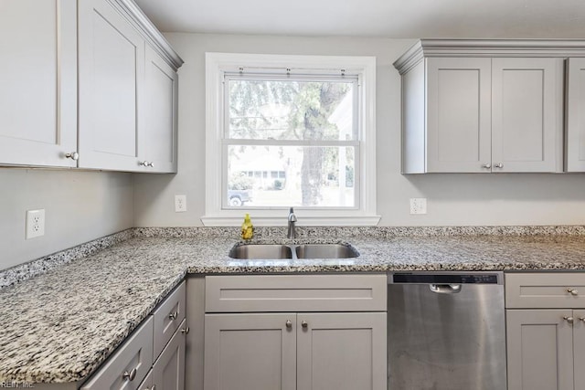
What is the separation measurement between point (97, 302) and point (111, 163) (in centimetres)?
57

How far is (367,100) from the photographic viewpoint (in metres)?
2.21

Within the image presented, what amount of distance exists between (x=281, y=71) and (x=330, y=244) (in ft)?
4.11

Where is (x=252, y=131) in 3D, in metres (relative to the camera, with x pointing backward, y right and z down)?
(-2.26, -0.29, -0.45)

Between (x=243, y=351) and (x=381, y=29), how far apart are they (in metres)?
2.11

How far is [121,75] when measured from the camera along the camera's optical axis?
138 cm

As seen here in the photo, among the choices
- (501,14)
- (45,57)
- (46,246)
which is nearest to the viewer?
(45,57)

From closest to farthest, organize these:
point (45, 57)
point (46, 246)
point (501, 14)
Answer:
1. point (45, 57)
2. point (46, 246)
3. point (501, 14)

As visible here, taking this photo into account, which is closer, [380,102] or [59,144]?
[59,144]

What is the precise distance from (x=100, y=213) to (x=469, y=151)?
2193 millimetres

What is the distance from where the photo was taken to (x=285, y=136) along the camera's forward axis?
7.45ft

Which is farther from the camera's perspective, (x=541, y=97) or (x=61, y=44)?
(x=541, y=97)

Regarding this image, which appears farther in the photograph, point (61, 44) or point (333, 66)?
point (333, 66)

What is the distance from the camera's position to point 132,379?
94cm

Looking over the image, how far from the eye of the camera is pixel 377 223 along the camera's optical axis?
222cm

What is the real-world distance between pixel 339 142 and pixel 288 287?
1.17 m

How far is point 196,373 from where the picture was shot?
152 centimetres

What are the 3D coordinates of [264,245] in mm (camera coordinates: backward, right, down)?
(-2076, -184, 331)

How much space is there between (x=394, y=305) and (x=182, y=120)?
5.72 ft

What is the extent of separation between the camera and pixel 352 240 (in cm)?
209

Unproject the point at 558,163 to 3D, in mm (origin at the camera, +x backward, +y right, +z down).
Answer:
(-1919, 1622, -195)

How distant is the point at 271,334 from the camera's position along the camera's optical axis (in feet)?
4.96

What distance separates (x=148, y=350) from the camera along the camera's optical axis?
3.50 feet
